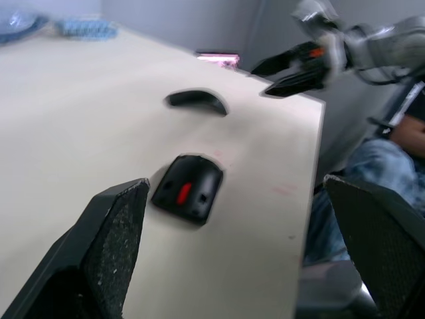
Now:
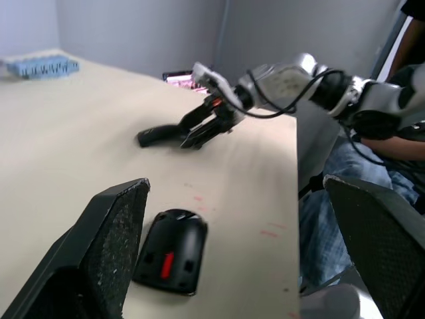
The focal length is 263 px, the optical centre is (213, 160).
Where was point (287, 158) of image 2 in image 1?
[308, 134]
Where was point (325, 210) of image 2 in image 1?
hidden
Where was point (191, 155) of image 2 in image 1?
[216, 118]
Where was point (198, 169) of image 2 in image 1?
[221, 130]
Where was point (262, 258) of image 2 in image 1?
[272, 208]
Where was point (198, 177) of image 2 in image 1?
[219, 136]
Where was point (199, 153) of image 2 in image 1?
[223, 118]
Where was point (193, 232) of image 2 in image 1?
[210, 174]
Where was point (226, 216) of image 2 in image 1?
[242, 171]
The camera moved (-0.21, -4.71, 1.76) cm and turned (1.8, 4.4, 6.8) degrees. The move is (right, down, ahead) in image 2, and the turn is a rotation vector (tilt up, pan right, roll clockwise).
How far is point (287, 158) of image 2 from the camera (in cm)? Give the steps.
Same point in image 1: (308, 134)
Lens distortion: small
With the camera's turn undone = (308, 134) rotated by (-1.8, -4.4, -6.8) degrees = (282, 133)
Shift in y = 133 − 158 = -25 px
Pixels from centre = 133 − 160 = -27 px
Depth = (focal length × move down − pixels from centre × move ahead) / shift = (263 × (-4.71) − (-27) × 1.76) / (-25) = (-1238.73 − (-47.52)) / (-25) = -1191.21 / (-25) = 47.6 cm
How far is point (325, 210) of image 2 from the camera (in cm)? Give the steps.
Same point in image 1: hidden, so can't triangulate
Estimated depth ≈ 82.1 cm
